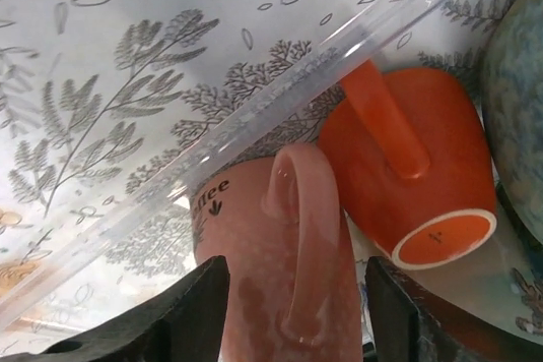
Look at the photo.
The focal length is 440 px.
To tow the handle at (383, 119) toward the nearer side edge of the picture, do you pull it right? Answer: Yes
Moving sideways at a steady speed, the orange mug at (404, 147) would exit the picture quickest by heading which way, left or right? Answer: Right
